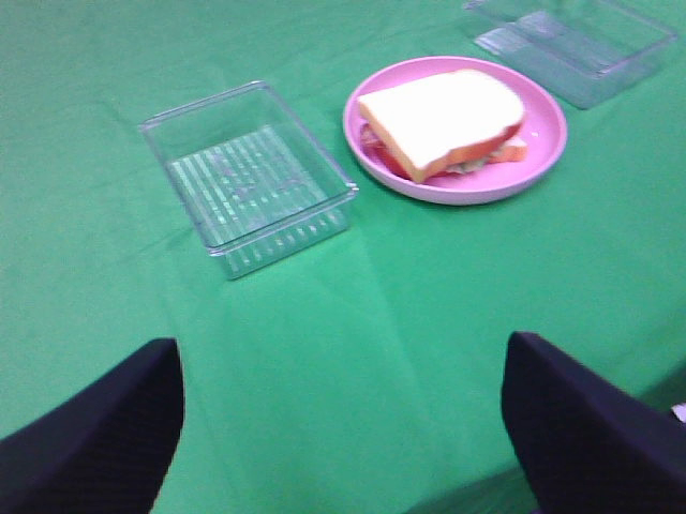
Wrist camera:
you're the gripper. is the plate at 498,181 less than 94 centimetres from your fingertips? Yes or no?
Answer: Yes.
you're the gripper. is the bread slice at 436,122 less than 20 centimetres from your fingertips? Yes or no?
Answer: No.
